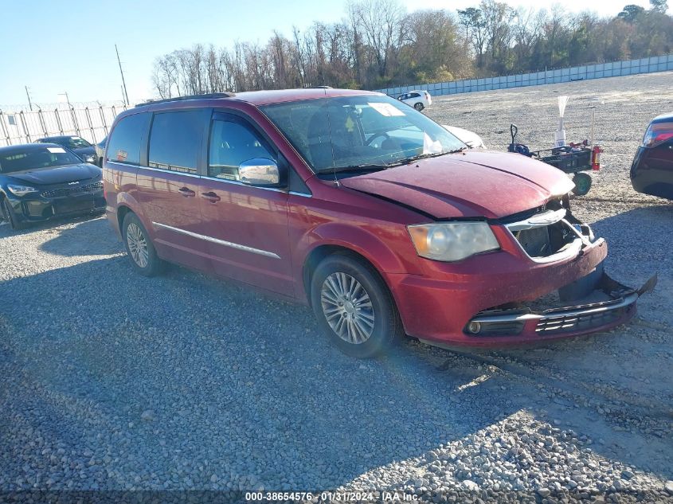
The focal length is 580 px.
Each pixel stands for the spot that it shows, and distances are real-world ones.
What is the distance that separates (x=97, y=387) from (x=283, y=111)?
2589 mm

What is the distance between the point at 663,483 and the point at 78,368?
13.2 feet

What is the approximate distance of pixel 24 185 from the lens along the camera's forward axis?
1073cm

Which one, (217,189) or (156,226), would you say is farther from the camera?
(156,226)

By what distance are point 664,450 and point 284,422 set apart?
82.2 inches

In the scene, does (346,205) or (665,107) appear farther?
(665,107)

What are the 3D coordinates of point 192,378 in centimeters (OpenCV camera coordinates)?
(-106, 93, 424)

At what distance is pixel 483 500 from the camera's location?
108 inches

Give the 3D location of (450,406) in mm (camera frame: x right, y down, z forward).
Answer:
(702, 952, 3566)

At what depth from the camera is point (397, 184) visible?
4.06 metres

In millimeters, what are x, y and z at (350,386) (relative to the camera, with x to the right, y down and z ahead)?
(92, 914, 3930)

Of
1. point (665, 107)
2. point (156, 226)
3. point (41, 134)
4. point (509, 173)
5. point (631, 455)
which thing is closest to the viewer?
point (631, 455)

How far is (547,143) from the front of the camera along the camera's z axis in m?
14.9

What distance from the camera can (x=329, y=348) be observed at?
14.9 ft

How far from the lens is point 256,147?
4.72 metres

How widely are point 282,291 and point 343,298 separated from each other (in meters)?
0.72

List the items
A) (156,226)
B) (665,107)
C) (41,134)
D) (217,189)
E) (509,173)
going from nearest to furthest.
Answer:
(509,173)
(217,189)
(156,226)
(665,107)
(41,134)

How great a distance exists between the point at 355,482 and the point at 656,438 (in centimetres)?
162

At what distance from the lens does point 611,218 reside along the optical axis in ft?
24.7

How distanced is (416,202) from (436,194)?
0.18 m

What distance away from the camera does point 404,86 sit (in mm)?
65125

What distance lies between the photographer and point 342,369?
4188 mm

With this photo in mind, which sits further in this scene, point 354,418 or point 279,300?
point 279,300
